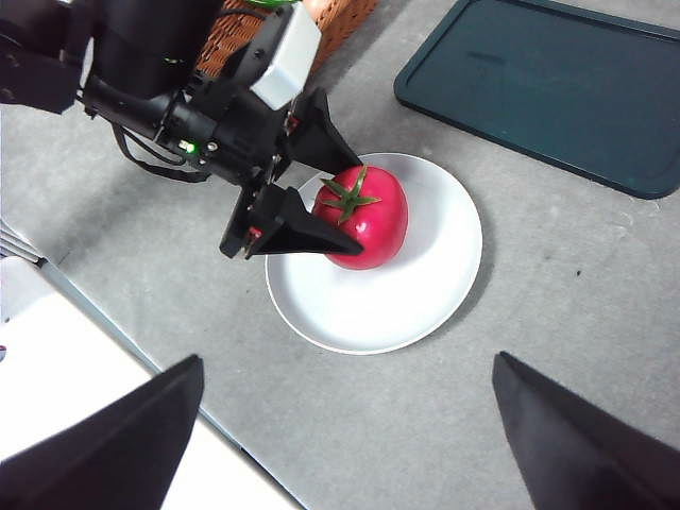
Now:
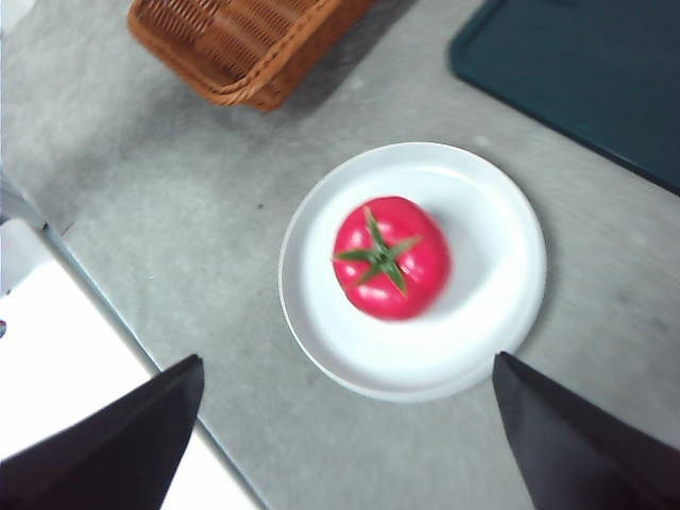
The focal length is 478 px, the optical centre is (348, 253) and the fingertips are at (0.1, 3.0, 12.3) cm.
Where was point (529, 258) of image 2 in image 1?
[468, 230]
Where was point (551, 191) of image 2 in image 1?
[485, 183]
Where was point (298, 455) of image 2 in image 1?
[291, 420]
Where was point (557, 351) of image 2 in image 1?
[499, 301]
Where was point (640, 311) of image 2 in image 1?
[560, 264]
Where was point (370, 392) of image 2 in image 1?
[351, 353]
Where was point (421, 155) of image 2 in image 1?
[379, 162]
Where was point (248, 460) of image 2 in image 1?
[246, 432]
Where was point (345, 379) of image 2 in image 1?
[330, 346]
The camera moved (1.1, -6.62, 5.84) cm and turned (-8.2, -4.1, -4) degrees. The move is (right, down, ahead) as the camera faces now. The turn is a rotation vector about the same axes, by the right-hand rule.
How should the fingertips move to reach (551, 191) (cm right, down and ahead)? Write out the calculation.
Same point in image 1: (485, 183)
Lens distortion: small
Corrected for the turn = (485, 183) rotated by (8.2, 4.1, 4) degrees = (535, 120)
Disparity in y = 120 - 191 = -71 px
Pixels from centre = 120 - 253 = -133 px
Depth = (focal length × move down - pixels from centre × move ahead) / disparity = (478 × (-6.62) - (-133) × 5.84) / (-71) = (-3164.36 - (-776.72)) / (-71) = -2387.64 / (-71) = 33.6 cm
Right of the camera = (x - centre x) × depth / focal length = (551 - 348) × 33.6 / 478 = 14.3 cm
Down from the camera = (y - centre y) × depth / focal length = (191 - 253) × 33.6 / 478 = -4.4 cm
From the fingertips = (right, down, depth) - fingertips = (14.3, -4.4, 33.6) - (0.1, 3.0, 12.3) = (14.2, -7.4, 21.3) cm
Would closing now pinch that exact spot? no
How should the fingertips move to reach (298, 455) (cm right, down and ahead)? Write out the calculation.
Same point in image 1: (291, 420)
Lens distortion: small
Corrected for the turn = (291, 420) rotated by (8.2, 4.1, 4) degrees = (318, 343)
Disparity in y = 343 - 455 = -112 px
Pixels from centre = 343 - 253 = 90 px
Depth = (focal length × move down - pixels from centre × move ahead) / disparity = (478 × (-6.62) - 90 × 5.84) / (-112) = (-3164.36 - 525.6) / (-112) = -3689.96 / (-112) = 32.9 cm
Right of the camera = (x - centre x) × depth / focal length = (298 - 348) × 32.9 / 478 = -3.4 cm
Down from the camera = (y - centre y) × depth / focal length = (455 - 253) × 32.9 / 478 = 13.9 cm
From the fingertips = (right, down, depth) - fingertips = (-3.4, 13.9, 32.9) - (0.1, 3.0, 12.3) = (-3.5, 10.9, 20.6) cm
Would closing now pinch that exact spot? no
